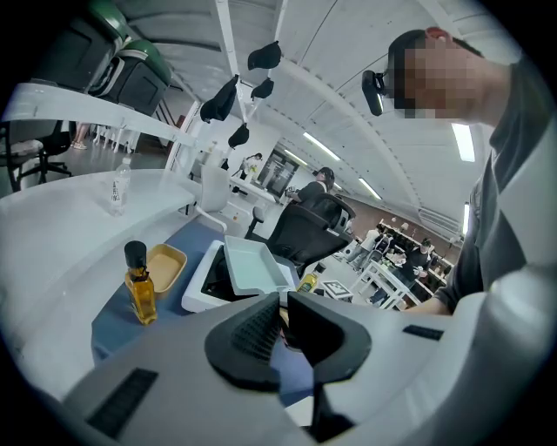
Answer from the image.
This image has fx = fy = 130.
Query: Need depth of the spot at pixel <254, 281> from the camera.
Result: 0.35 m.
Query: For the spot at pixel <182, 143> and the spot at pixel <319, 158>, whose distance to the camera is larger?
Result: The spot at pixel <319, 158>.
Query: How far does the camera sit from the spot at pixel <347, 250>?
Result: 4.19 m.
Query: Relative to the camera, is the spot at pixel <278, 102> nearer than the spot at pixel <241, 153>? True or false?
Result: True.
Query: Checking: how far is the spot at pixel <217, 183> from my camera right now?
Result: 1.08 m.
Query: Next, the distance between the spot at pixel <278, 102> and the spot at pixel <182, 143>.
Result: 3.46 m.
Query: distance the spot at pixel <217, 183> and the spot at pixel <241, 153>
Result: 3.80 m.
